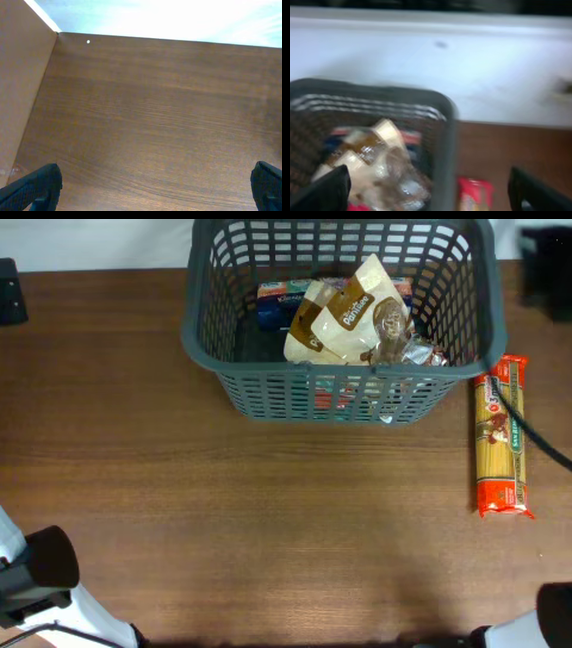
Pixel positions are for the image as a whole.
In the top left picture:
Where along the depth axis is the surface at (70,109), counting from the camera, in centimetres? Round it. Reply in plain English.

Roughly 55 cm from the viewpoint.

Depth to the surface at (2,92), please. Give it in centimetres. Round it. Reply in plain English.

About 48 cm.

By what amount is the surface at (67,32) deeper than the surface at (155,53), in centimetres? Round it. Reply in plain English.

I'd say 8 cm.

